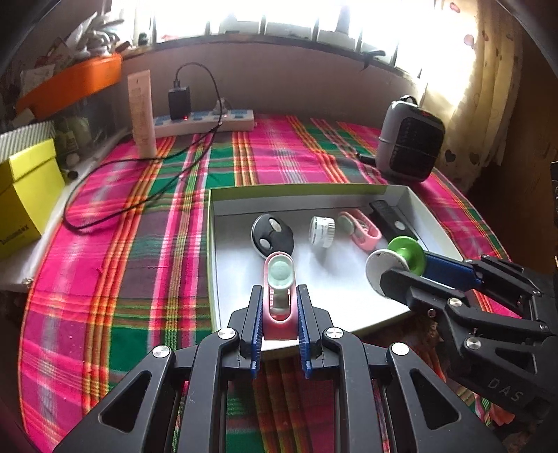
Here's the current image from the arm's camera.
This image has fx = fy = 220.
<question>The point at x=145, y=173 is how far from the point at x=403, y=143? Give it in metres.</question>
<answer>The distance is about 0.390 metres.</answer>
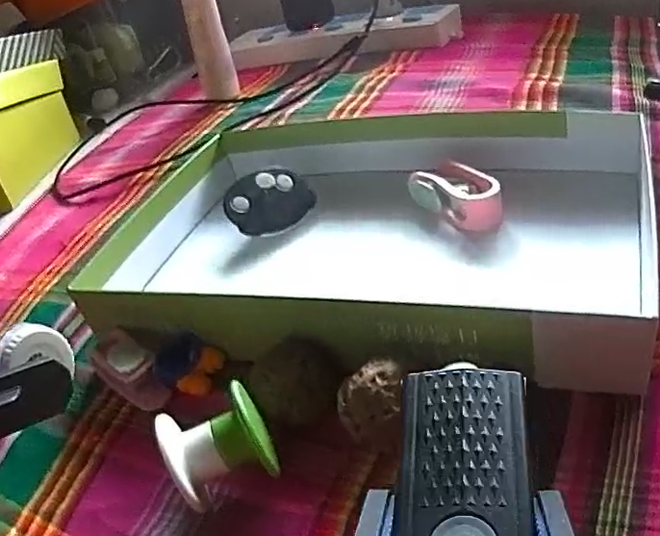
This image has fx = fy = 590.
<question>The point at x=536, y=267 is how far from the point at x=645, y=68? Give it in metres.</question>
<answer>The distance is about 0.270 metres.</answer>
